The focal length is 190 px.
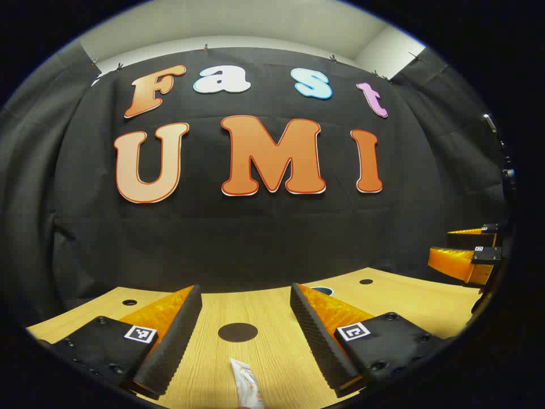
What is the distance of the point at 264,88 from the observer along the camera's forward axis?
63.9cm

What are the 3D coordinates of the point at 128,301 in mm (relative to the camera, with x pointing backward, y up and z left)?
(-380, -375, 468)

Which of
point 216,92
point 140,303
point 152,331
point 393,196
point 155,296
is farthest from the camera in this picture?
point 393,196

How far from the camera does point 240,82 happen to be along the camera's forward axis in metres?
0.616

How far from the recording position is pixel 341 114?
714mm

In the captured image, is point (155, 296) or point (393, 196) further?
point (393, 196)

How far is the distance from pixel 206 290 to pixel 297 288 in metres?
0.595

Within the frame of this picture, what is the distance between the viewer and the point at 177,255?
0.560 metres

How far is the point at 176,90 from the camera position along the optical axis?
560mm

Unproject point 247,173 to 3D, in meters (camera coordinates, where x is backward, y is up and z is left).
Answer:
(-0.614, 0.122, 0.083)

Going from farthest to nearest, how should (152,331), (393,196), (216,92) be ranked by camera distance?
(393,196) > (216,92) > (152,331)

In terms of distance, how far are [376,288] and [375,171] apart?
0.569 metres

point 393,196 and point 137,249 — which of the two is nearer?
point 137,249

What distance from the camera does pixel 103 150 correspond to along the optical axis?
0.478 metres

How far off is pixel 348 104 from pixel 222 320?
111.1 cm

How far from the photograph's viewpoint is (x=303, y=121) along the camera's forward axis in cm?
66.4

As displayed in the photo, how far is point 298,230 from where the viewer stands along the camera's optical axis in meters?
0.666

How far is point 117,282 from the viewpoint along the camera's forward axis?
0.487 metres

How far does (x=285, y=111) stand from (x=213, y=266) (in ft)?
2.414

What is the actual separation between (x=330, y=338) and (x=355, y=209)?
0.727 m

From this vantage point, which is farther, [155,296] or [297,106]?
[297,106]

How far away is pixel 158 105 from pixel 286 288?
3.251 ft

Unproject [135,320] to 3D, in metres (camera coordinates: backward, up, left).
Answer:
(-0.065, -0.081, 0.079)
